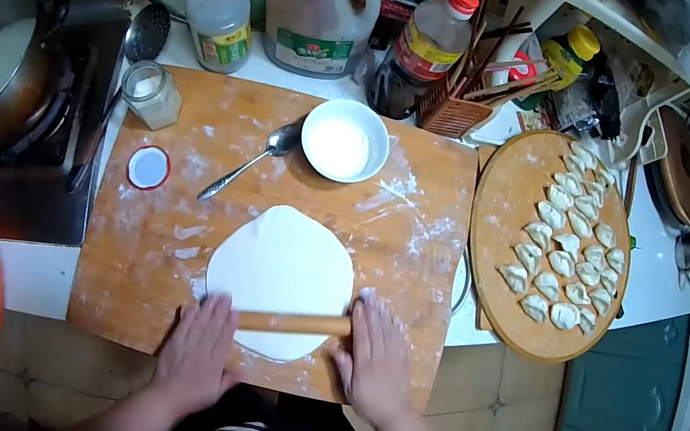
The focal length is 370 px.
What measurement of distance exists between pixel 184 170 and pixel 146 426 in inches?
13.82

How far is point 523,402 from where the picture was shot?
140.3 centimetres

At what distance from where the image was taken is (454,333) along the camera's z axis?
557 millimetres

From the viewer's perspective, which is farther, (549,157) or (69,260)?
(549,157)

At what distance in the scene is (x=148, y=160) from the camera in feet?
1.587

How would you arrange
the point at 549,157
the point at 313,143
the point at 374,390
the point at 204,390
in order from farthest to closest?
the point at 549,157 → the point at 313,143 → the point at 374,390 → the point at 204,390

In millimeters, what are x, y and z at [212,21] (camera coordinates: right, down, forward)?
(-162, -257, 418)

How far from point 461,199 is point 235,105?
1.233 feet

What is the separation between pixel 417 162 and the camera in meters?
0.570

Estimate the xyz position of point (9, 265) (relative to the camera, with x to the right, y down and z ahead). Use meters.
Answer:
(-0.547, 0.079, 0.424)

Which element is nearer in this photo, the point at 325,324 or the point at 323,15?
the point at 323,15

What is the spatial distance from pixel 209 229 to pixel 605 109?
0.690m

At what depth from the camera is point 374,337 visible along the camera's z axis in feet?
1.524

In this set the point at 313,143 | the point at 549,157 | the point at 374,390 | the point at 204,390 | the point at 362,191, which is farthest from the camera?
the point at 549,157

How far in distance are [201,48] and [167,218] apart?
0.251 meters

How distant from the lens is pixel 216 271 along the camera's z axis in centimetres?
47.7

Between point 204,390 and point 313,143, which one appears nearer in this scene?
point 204,390

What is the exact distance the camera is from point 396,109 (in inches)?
21.36

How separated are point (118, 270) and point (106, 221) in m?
0.075

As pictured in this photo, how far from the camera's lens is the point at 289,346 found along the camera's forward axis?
474 mm

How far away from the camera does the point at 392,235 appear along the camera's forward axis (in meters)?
0.538

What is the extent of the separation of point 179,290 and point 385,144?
0.346 metres

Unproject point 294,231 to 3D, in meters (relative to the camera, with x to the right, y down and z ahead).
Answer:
(-0.069, 0.022, 0.507)
